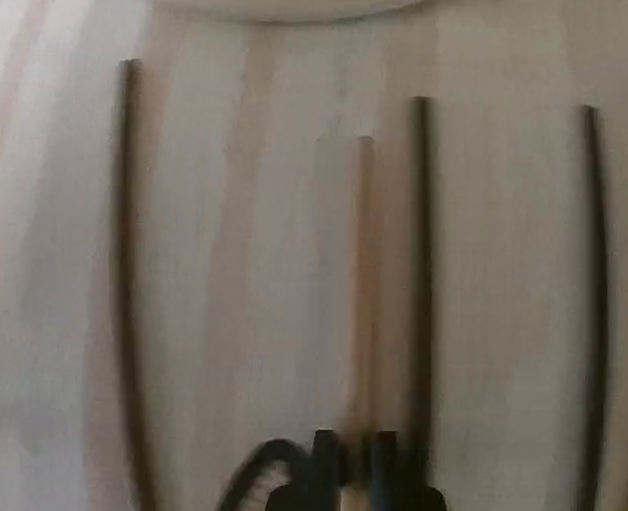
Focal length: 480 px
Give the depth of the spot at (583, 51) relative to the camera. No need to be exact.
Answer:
0.13 metres or so.
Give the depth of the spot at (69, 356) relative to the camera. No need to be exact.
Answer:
0.14 metres or so.
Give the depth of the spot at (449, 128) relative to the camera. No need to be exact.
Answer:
0.14 metres or so.
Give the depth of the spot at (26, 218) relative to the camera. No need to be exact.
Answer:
0.15 metres or so.
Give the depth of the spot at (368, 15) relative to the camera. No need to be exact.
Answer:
0.15 metres or so.
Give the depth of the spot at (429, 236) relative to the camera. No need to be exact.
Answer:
0.13 metres or so.
